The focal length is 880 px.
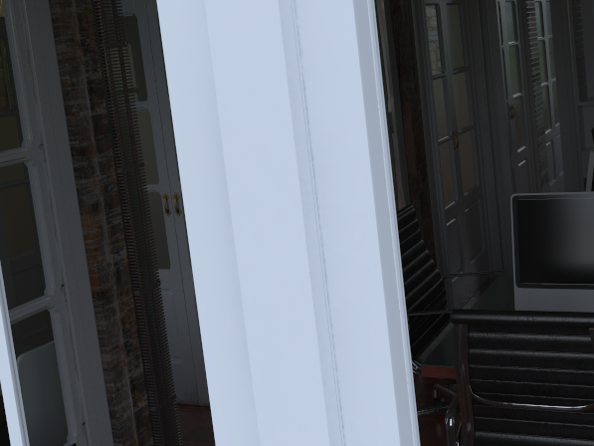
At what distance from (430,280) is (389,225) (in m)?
3.37

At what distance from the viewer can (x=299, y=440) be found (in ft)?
2.53

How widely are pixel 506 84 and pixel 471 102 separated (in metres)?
1.02

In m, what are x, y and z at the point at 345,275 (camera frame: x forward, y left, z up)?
(0.73, -0.04, -0.04)

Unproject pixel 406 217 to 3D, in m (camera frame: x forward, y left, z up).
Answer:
(3.99, -0.50, 0.03)

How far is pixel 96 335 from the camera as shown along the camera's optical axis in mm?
2757

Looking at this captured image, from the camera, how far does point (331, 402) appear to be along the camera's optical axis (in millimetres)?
755

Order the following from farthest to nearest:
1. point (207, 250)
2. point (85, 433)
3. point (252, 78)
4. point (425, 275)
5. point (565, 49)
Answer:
point (565, 49), point (425, 275), point (85, 433), point (207, 250), point (252, 78)

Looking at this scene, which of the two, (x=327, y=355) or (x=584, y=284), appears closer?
(x=327, y=355)

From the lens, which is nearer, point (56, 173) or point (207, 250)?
point (207, 250)

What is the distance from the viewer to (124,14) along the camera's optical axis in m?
4.42

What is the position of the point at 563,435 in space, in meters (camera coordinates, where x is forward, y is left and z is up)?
(2.59, -0.78, -0.61)

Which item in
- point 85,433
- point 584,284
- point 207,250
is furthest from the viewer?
point 584,284

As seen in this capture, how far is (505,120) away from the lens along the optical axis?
6.27 meters

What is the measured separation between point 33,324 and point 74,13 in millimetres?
918

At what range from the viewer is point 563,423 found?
257cm

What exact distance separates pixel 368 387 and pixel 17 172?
1.97 m

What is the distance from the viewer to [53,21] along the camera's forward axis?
260cm

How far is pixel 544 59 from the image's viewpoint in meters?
8.31

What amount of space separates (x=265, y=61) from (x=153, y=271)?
2.31 m

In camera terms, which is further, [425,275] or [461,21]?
[461,21]

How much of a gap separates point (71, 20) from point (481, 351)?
5.09 ft

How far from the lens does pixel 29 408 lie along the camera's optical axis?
2555mm
